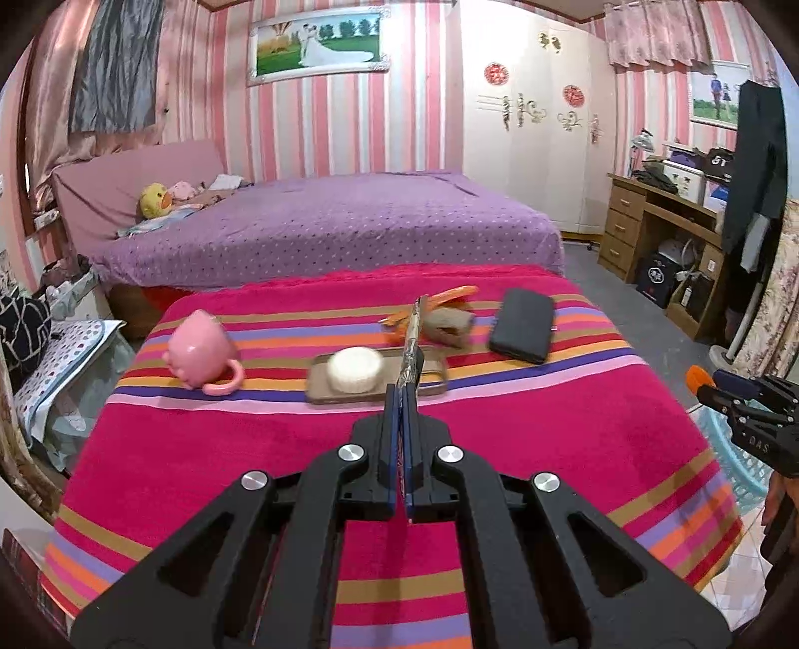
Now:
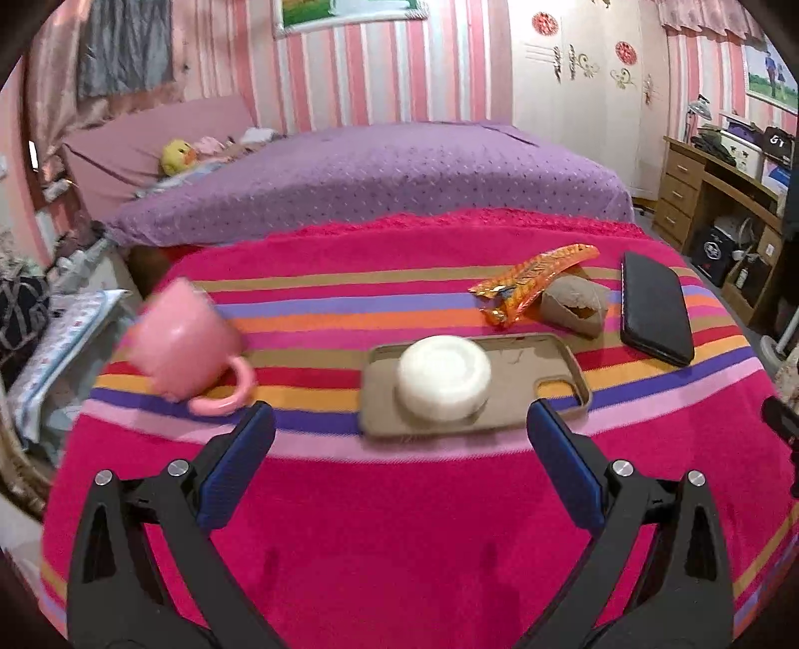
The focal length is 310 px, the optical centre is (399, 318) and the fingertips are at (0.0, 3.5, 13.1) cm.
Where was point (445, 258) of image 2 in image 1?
[370, 300]
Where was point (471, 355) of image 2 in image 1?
[372, 358]
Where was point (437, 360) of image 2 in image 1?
[351, 360]
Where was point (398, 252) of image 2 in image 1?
[338, 298]
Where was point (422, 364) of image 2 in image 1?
[341, 362]
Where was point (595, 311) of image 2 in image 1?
[457, 329]
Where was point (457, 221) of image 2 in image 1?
[381, 275]
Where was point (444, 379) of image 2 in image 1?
[354, 370]
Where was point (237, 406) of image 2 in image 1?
[234, 389]
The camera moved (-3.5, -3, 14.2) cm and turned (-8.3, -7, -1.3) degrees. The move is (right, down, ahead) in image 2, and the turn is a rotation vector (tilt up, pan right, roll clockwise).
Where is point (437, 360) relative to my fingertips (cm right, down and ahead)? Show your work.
In image 1: (351, 360)
Lens distortion: small
Corrected for the turn = (351, 360) rotated by (8.3, 7, 1.3) degrees = (389, 314)
Shift in x = 389 − 437 = -48 px
Pixels from centre = 389 − 399 = -10 px
Depth = (focal length × move right − pixels from centre × move ahead) ÷ shift = (310 × (-3.5) − (-10) × 14.2) ÷ (-48) = (-1085 − (-142)) ÷ (-48) = -943 ÷ (-48) = 19.6 cm
Right of the camera = (x − centre x) × depth ÷ focal length = (437 − 399) × 19.6 ÷ 310 = 2.4 cm
Down from the camera = (y − centre y) × depth ÷ focal length = (360 − 318) × 19.6 ÷ 310 = 2.7 cm
From the fingertips = (right, down, depth) − fingertips = (2.4, 2.7, 19.6) − (0.0, 3.5, 13.1) = (2.4, -0.8, 6.5) cm
Is that point where the fingertips would close? no
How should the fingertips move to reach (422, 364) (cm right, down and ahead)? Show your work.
In image 1: (341, 362)
Lens distortion: small
Corrected for the turn = (341, 362) rotated by (8.3, 7, 1.3) degrees = (379, 316)
Shift in y = 316 − 364 = -48 px
Pixels from centre = 316 − 318 = -2 px
Depth = (focal length × move down − pixels from centre × move ahead) ÷ shift = (310 × (-3) − (-2) × 14.2) ÷ (-48) = (-930 − (-28.4)) ÷ (-48) = -901.6 ÷ (-48) = 18.8 cm
Right of the camera = (x − centre x) × depth ÷ focal length = (422 − 399) × 18.8 ÷ 310 = 1.4 cm
Down from the camera = (y − centre y) × depth ÷ focal length = (364 − 318) × 18.8 ÷ 310 = 2.8 cm
From the fingertips = (right, down, depth) − fingertips = (1.4, 2.8, 18.8) − (0.0, 3.5, 13.1) = (1.4, -0.7, 5.7) cm
Is that point where the fingertips would close? no
